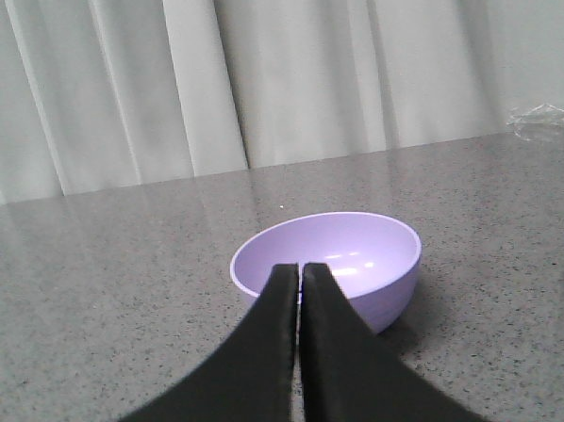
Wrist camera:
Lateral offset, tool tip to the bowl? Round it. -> 2 inches to the right
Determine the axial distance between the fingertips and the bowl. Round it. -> 9 inches
